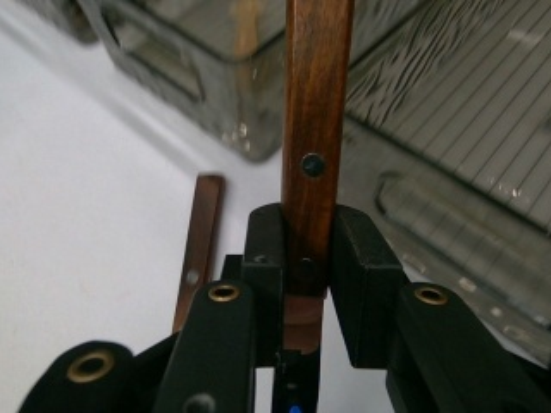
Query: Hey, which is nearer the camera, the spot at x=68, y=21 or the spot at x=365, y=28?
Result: The spot at x=365, y=28
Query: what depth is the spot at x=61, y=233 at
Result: 20.9 cm
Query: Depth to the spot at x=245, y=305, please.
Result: 6.5 cm
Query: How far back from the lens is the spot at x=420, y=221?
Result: 15.6 cm
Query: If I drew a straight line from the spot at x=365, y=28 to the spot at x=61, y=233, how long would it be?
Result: 21.2 cm
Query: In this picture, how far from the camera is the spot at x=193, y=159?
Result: 22.7 cm
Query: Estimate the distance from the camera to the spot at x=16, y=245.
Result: 20.8 cm
